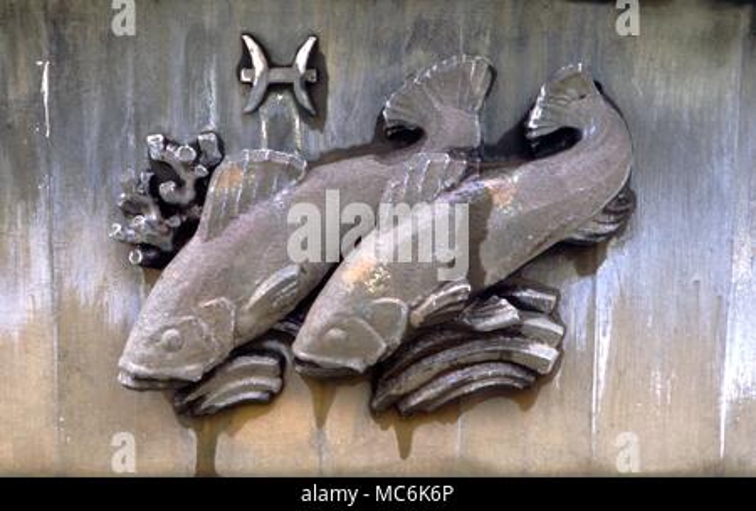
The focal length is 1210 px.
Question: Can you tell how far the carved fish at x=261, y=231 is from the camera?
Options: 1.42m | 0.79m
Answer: 1.42m

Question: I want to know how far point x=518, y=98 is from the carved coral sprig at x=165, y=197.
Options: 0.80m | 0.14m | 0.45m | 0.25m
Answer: 0.45m

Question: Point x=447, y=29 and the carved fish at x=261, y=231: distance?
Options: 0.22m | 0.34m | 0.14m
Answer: 0.34m

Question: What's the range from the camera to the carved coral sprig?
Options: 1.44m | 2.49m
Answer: 1.44m

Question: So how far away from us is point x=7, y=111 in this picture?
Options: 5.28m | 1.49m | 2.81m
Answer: 1.49m

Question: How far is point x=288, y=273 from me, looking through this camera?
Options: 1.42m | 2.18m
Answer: 1.42m

